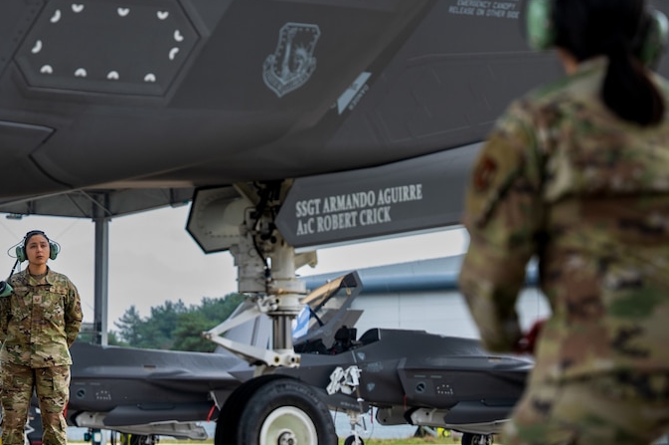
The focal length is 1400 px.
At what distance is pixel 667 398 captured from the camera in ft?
12.2

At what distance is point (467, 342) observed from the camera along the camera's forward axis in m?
27.6

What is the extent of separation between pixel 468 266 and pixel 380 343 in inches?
941

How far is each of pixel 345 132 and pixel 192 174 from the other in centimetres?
96

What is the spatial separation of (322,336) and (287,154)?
789 inches

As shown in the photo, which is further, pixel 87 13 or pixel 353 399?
pixel 353 399

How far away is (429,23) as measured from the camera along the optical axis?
8.04 metres

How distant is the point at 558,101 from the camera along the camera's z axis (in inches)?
150

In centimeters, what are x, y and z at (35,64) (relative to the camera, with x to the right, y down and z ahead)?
(-154, -81, 718)

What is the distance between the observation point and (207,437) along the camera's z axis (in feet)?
98.9

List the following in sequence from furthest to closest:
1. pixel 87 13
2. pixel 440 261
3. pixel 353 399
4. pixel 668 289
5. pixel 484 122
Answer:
pixel 440 261
pixel 353 399
pixel 484 122
pixel 87 13
pixel 668 289

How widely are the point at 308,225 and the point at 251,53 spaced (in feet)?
4.46

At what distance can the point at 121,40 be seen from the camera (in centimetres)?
734

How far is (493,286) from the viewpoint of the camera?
377 cm

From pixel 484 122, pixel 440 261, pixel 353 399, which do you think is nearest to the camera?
pixel 484 122

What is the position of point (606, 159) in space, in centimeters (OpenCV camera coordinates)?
(72, -17, 371)

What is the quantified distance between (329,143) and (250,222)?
1058mm

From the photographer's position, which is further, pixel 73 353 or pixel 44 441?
pixel 73 353

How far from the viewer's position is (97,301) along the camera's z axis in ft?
130

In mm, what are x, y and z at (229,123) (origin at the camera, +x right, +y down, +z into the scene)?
(-594, -555, 7872)

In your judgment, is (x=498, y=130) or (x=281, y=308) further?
(x=281, y=308)

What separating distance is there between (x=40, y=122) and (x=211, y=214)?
6.90 ft

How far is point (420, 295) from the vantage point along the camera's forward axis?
62518mm
